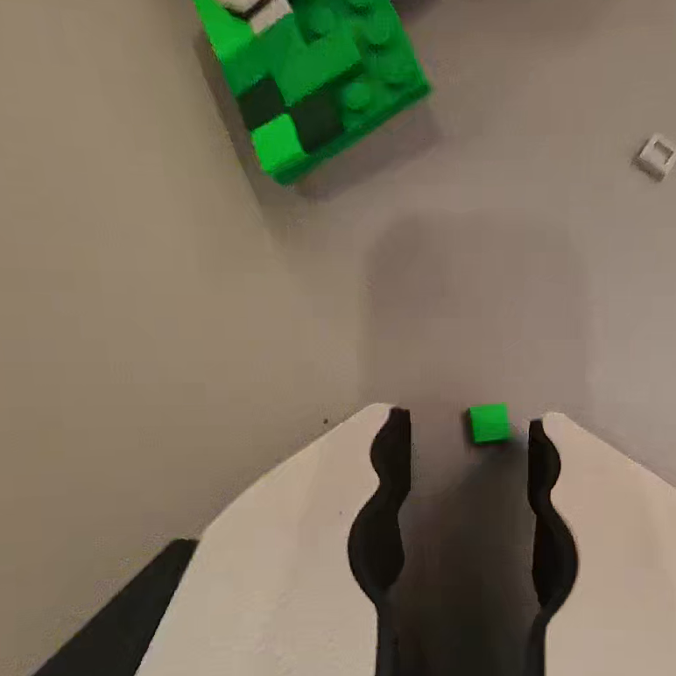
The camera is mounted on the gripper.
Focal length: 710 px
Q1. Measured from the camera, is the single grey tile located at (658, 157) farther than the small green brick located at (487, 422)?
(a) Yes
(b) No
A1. a

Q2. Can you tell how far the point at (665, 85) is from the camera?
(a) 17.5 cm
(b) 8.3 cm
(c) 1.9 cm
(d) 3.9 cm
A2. a

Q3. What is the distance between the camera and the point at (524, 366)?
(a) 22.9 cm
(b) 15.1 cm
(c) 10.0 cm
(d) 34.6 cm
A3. b

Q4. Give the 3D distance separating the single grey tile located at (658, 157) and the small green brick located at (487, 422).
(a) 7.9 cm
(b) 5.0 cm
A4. a

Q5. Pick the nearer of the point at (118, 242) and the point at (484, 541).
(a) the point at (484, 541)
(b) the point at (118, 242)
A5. a

